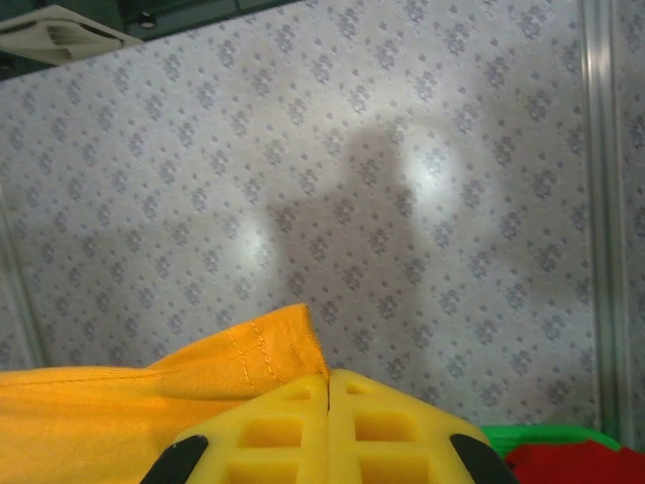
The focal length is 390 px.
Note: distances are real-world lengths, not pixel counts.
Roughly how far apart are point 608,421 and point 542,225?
1.220ft

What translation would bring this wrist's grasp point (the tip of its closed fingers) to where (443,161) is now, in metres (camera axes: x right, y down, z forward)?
(0.210, -0.177, 0.597)

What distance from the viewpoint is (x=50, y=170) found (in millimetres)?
856

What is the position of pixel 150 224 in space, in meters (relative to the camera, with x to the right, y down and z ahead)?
(-0.367, -0.038, 0.830)

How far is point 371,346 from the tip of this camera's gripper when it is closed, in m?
0.711

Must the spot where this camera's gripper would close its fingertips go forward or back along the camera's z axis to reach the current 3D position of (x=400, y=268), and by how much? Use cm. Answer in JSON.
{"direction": "forward", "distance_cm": 64.6}

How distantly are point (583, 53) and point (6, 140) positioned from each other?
3.741 ft

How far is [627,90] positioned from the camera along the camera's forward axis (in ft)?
1.909

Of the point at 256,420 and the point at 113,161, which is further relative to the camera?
the point at 113,161

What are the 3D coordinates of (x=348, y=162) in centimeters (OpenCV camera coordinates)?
(4.5, -14.6, 72.5)

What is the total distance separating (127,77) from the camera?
2.567ft

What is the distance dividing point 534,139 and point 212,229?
2.026ft

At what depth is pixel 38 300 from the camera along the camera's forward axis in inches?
36.46

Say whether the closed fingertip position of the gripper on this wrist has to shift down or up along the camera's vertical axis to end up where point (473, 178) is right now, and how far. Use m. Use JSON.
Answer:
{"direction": "up", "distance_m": 0.146}

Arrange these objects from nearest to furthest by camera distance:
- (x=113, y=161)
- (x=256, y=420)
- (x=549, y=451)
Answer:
(x=256, y=420) < (x=549, y=451) < (x=113, y=161)

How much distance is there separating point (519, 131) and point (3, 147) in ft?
3.491

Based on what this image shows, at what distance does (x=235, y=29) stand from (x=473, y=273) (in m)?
0.627

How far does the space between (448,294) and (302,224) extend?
305mm

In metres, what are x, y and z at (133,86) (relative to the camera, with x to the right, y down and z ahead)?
(-0.382, -0.314, 0.783)

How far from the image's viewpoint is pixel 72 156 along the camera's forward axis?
83.9 cm

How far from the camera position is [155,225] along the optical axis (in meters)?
0.829

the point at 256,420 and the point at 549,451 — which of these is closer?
the point at 256,420

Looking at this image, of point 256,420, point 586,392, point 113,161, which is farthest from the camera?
point 113,161

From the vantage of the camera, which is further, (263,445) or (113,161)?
(113,161)

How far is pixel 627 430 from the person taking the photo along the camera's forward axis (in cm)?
66.3

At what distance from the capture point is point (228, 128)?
0.760 m

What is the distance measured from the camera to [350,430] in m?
0.066
